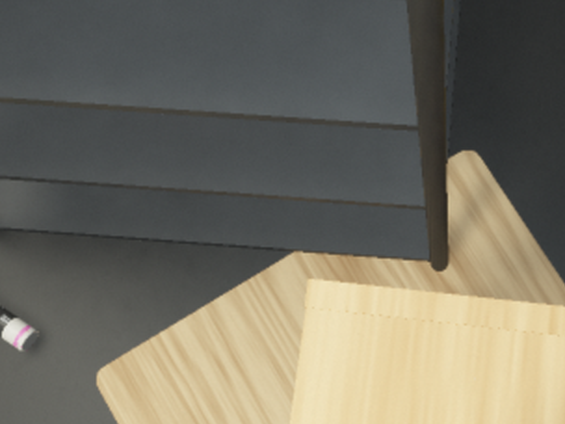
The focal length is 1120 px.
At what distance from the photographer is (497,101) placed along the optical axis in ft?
2.76

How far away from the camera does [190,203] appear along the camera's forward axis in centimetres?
84.5

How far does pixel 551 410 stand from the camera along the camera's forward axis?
34.8cm

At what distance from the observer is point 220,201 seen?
0.84m

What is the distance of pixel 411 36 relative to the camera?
43.0 centimetres

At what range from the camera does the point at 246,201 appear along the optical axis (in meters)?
0.84
